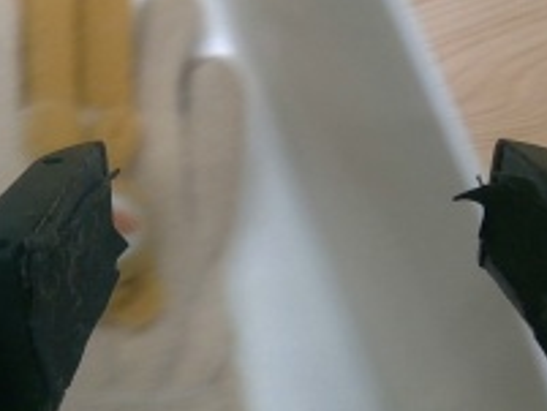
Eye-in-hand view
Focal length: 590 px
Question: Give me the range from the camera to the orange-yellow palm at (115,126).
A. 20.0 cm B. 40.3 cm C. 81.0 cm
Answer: A

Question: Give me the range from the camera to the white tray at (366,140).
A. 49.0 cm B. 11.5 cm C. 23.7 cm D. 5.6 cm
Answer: C

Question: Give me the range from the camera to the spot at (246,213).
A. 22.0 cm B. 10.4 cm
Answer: A

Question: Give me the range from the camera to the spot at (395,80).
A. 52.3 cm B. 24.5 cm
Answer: B

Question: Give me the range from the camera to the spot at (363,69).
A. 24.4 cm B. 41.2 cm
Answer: A

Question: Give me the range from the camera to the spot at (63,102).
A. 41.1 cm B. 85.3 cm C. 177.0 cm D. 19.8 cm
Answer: D

